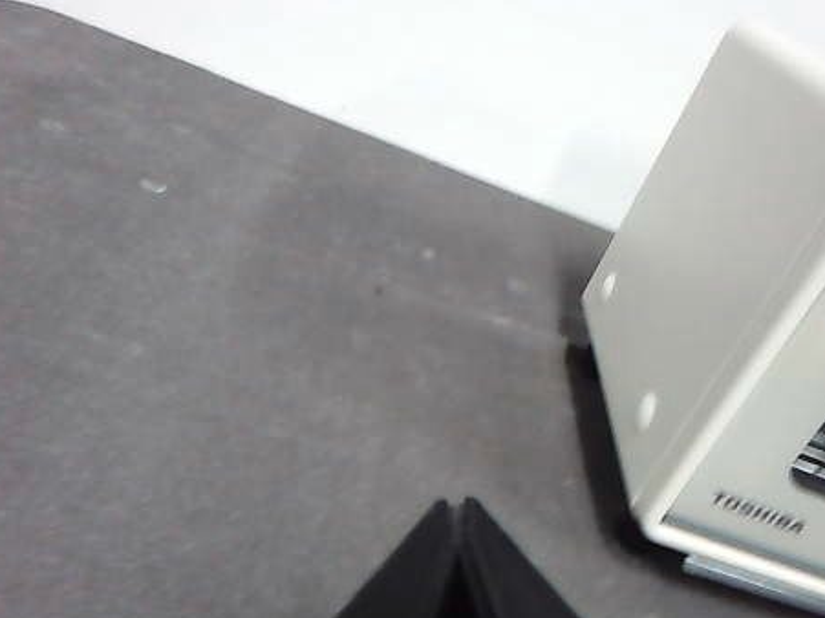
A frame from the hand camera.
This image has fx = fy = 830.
Is an oven in the frame? yes
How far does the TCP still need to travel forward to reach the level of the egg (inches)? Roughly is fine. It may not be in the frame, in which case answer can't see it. can't see it
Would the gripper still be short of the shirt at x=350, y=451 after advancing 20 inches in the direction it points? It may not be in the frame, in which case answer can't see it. can't see it
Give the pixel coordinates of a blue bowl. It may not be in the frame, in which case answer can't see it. can't see it
